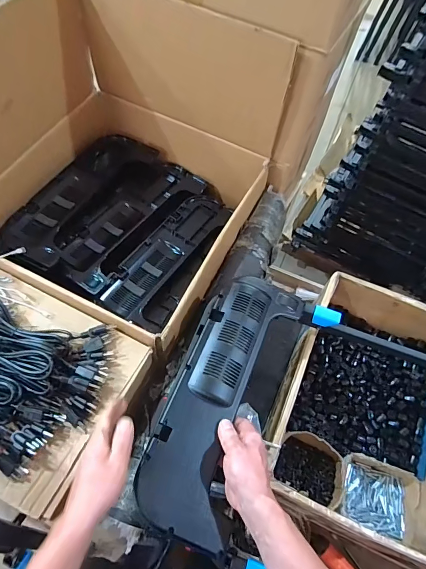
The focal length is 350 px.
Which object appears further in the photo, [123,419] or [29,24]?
[29,24]

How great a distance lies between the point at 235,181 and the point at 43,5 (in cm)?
58.9

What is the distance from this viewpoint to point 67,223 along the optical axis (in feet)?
2.856

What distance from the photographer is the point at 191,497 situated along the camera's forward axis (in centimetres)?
49.1

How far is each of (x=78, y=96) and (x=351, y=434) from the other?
1.100 m

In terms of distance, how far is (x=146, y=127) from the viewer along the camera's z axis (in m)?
1.079

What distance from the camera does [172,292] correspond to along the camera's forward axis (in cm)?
91.1

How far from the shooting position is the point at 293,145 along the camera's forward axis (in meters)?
0.902

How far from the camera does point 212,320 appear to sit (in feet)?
2.115

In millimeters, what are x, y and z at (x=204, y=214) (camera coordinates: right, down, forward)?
(-26, -185, 1001)

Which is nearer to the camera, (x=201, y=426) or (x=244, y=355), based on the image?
(x=201, y=426)

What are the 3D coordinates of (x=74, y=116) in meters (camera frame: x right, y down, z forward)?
(-0.373, -0.439, 0.985)

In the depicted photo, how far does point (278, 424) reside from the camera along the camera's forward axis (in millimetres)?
664

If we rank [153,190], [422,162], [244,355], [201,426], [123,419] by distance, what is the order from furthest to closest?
[422,162] > [153,190] > [244,355] > [201,426] > [123,419]

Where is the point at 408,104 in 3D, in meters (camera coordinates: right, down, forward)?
(0.638, -0.573, 1.247)

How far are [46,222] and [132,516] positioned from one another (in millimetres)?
685

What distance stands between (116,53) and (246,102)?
348mm

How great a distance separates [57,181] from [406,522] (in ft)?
3.752

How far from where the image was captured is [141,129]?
3.549ft

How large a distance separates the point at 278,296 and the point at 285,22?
1.654 feet

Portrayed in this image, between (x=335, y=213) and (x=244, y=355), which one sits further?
(x=335, y=213)

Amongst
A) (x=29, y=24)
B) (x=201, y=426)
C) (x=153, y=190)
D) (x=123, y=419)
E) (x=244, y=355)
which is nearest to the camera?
(x=123, y=419)

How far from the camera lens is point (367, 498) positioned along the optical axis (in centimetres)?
73.0
